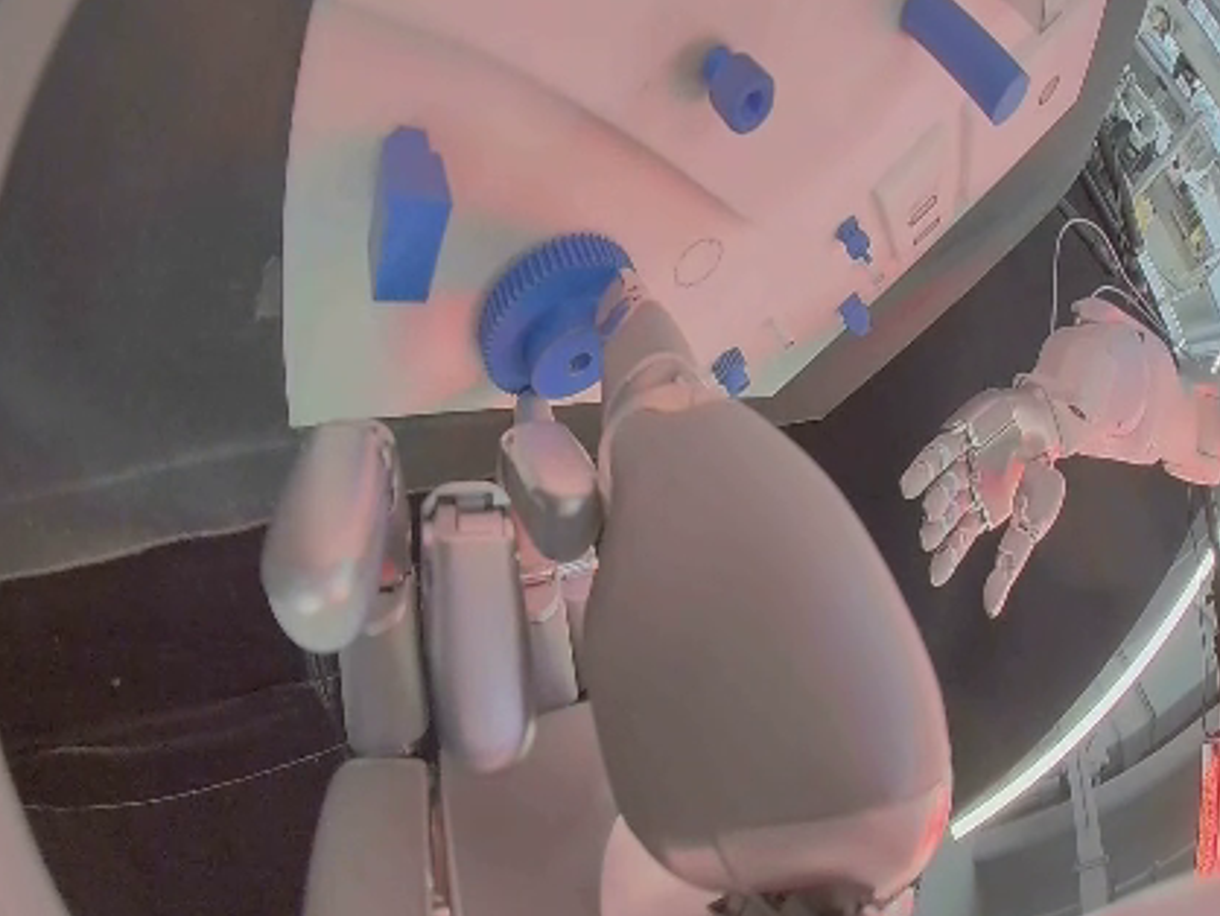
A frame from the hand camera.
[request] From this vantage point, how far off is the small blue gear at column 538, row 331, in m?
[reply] 0.120
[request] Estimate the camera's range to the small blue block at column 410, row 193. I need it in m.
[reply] 0.058
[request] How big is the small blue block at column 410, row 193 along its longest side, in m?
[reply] 0.031
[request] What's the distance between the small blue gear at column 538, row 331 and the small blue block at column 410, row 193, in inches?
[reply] 2.5
